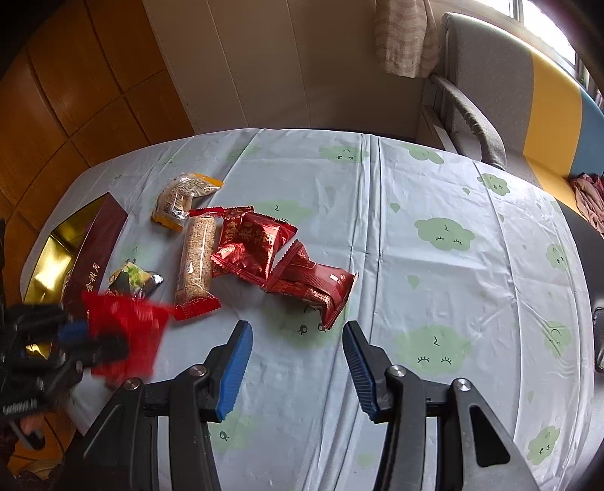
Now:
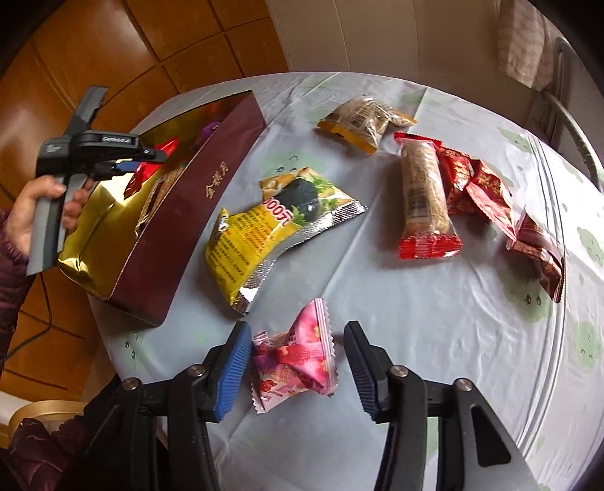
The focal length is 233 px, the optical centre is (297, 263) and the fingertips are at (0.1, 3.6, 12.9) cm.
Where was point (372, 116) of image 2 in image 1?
[177, 200]
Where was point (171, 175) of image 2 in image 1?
[68, 275]
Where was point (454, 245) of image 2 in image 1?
[211, 303]
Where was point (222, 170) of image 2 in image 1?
[95, 268]
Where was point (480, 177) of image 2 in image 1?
[242, 232]
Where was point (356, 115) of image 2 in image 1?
[166, 203]
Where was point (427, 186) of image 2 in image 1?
[187, 262]
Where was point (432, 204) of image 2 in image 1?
[186, 278]
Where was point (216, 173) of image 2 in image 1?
[91, 273]
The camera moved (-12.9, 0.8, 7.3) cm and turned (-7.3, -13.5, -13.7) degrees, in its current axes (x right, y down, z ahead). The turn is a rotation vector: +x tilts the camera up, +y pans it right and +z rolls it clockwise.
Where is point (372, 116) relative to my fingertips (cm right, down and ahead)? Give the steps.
Same point in image 1: (177, 200)
Lens distortion: too large to triangulate
Depth by eye ≈ 18.0 cm
Right of the camera ≈ 7.1 cm
Down from the camera ≈ -13.9 cm
From the fingertips = (right, down, depth) - fingertips = (7.1, -13.9, 18.0) - (0.1, 3.6, 12.9) = (7.0, -17.5, 5.1) cm
Would the fingertips close on that exact spot? no
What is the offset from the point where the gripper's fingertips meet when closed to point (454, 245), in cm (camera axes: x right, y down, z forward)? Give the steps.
Same point in image 1: (211, 303)
Lens distortion: too large to triangulate
Depth by eye ≈ 12.2 cm
Right of the camera ≈ 9.9 cm
Down from the camera ≈ -1.2 cm
From the fingertips = (right, down, depth) - fingertips = (9.9, -1.2, 12.2) - (0.1, 3.6, 12.9) = (9.8, -4.8, -0.7) cm
Would the fingertips close on that exact spot? no
